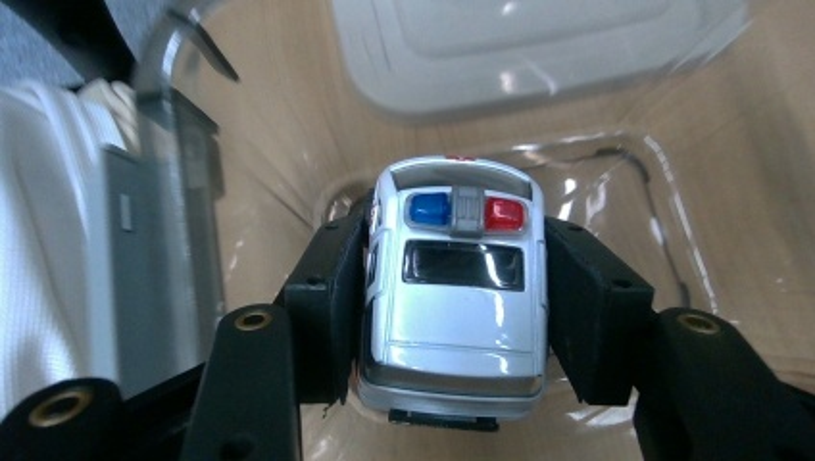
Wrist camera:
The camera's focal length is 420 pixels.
### How far should the jaws open to grab the toy car? Reply in plain English.
My estimate is 1.5 inches.

### camera to the toy car distance pls
Reply in plain English.
The camera is 3.3 inches from the toy car.

### Along its longest axis, how long is the toy car? Reply in plain English.
2.3 inches end to end.

